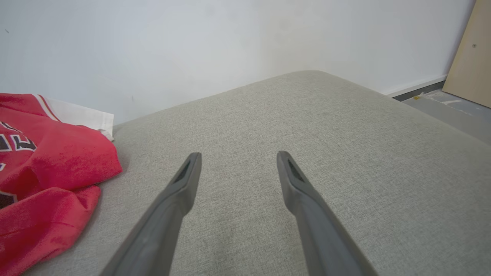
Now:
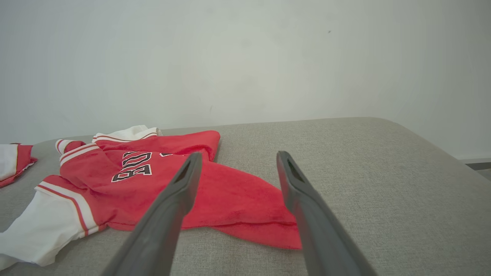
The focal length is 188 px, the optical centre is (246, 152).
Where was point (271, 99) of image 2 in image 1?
[195, 75]
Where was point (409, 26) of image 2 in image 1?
out of view
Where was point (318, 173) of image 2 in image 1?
[239, 143]
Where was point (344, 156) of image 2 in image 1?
[267, 117]
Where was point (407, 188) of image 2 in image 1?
[330, 135]
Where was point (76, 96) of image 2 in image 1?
out of view
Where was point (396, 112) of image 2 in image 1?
[323, 63]
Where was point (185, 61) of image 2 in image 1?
[77, 50]
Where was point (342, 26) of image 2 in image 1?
out of view
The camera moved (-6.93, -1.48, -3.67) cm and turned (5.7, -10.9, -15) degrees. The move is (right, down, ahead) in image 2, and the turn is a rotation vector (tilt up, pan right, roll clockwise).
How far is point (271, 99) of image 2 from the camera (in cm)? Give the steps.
Match in image 1: (195, 75)
Lens distortion: small
Corrected for the turn = (195, 75) rotated by (-5.7, 10.9, 15) degrees = (251, 92)
Parallax in x = 251 − 271 = -20 px
Pixels from centre = 251 − 246 = 5 px
Depth = (focal length × move right − pixels from centre × move ahead) ÷ parallax = (188 × (-6.93) − 5 × (-3.67)) ÷ (-20) = (-1302.84 − (-18.35)) ÷ (-20) = -1284.49 ÷ (-20) = 64.2 cm
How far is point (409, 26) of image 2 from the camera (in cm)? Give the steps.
Match in image 1: out of view, so can't triangulate
Estimated depth ≈ 51.7 cm
